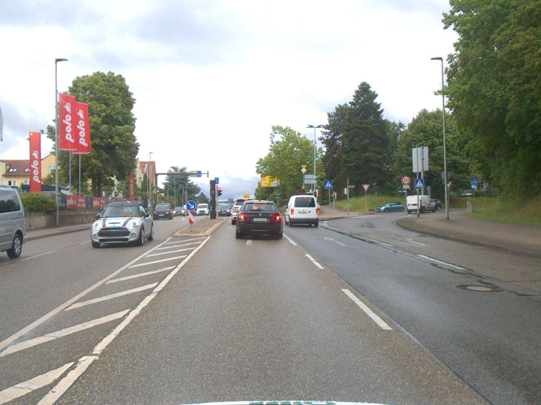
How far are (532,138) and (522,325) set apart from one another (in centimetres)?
2607

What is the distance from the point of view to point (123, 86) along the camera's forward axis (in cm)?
7065

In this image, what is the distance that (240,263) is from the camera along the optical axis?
13051 mm

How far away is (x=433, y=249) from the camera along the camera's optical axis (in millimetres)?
17308

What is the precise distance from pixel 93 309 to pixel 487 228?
21.3 m

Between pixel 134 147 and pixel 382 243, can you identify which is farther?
pixel 134 147

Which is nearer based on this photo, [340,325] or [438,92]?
[340,325]

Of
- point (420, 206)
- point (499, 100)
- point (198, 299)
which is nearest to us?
point (198, 299)

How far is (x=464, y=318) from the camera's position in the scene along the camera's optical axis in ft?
23.5

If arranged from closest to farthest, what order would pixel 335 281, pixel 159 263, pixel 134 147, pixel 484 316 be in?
pixel 484 316 → pixel 335 281 → pixel 159 263 → pixel 134 147

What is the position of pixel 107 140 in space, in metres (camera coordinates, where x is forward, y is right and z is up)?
(66.98, -20.05, 7.27)

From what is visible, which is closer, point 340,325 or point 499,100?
point 340,325

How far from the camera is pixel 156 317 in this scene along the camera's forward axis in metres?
7.12

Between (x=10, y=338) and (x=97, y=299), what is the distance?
233cm

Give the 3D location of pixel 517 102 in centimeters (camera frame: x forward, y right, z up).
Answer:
(2684, 1210, 468)

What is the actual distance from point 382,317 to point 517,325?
1.62 metres

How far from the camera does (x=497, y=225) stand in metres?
26.9

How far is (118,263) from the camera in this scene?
13587mm

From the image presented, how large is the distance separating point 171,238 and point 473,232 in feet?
41.6

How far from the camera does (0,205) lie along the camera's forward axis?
1466 centimetres

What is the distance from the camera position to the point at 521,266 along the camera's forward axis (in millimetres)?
12806

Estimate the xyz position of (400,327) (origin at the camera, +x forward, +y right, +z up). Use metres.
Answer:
(6.77, 1.61, -1.47)

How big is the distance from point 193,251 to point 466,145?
1680 inches
